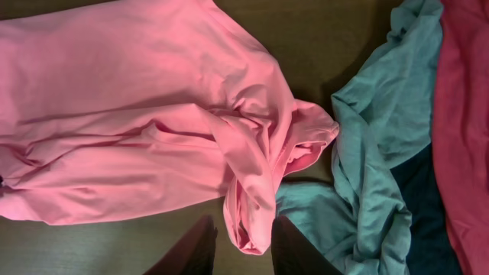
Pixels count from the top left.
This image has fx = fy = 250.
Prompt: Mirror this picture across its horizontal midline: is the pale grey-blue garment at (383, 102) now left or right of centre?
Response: right

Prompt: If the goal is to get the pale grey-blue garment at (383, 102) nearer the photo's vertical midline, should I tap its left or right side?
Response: right

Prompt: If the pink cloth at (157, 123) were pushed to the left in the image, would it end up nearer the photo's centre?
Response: no

